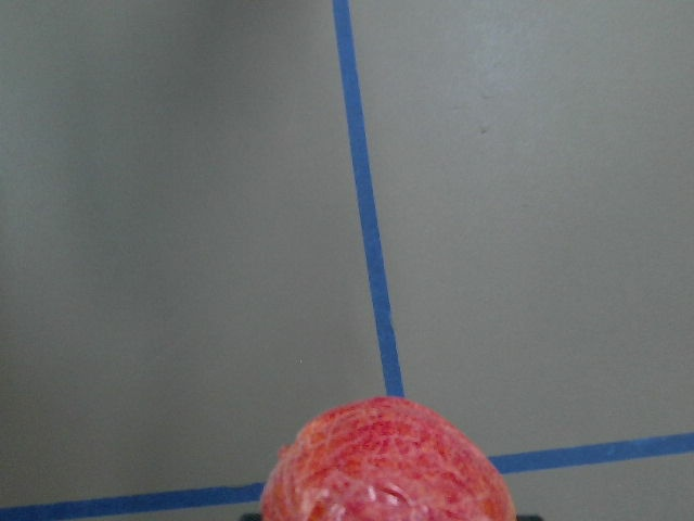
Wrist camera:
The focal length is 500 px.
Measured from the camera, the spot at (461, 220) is 29.4 cm away.
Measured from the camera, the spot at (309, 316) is 29.4 cm away.
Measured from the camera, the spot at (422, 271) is 29.2 cm away.
